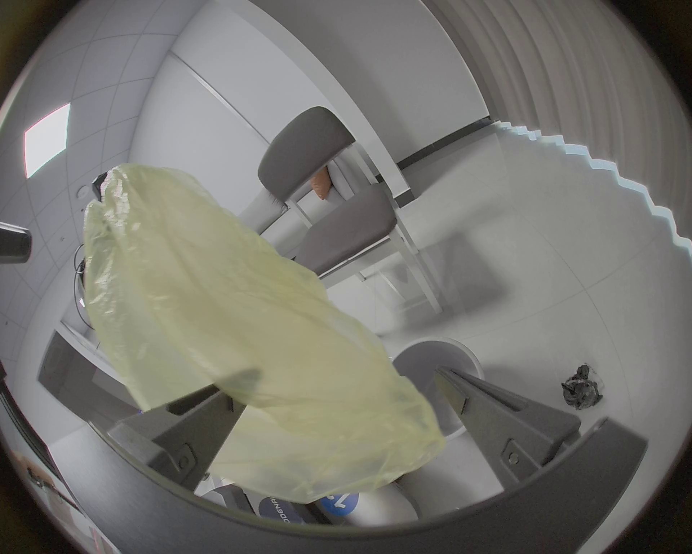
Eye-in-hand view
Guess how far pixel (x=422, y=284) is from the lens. 55.0 centimeters
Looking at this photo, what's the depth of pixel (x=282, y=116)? 145.5 centimeters
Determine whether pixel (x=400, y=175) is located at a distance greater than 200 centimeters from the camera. no
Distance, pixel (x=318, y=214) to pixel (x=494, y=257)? 114.3 centimeters
